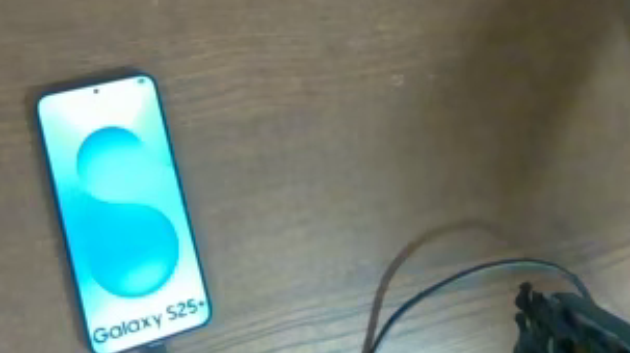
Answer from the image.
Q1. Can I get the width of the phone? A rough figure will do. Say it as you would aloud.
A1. seventy-four millimetres

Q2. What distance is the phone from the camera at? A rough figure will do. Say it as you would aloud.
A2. four hundred three millimetres

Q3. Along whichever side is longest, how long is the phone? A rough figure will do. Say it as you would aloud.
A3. one hundred fifty-nine millimetres

